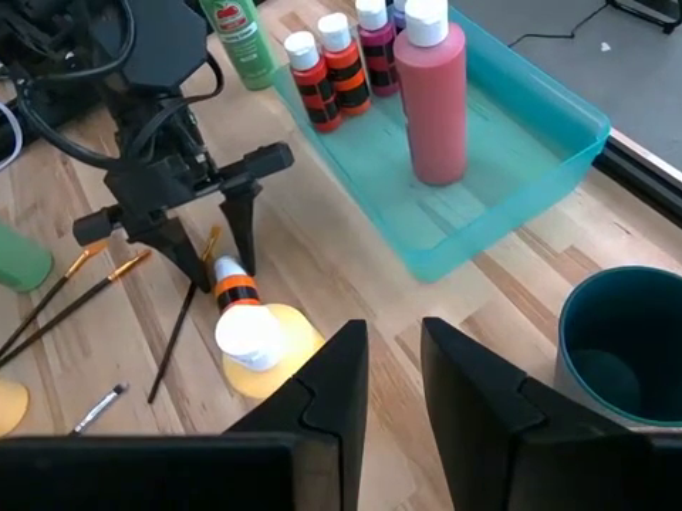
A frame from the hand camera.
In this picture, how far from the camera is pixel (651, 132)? Approx. 132.7 cm.
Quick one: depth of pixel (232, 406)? Approx. 36.7 cm.
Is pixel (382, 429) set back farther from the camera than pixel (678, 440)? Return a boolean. True
